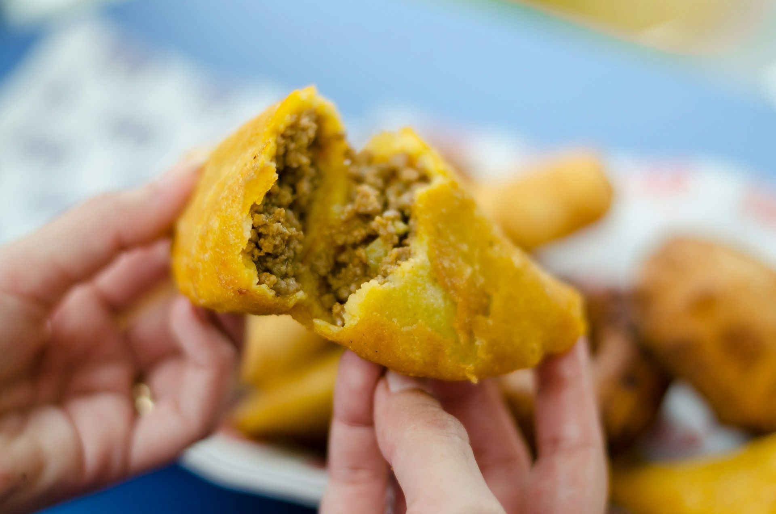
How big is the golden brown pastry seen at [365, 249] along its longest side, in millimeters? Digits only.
105

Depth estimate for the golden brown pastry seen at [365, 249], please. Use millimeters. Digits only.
235

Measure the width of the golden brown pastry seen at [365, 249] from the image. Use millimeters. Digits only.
57

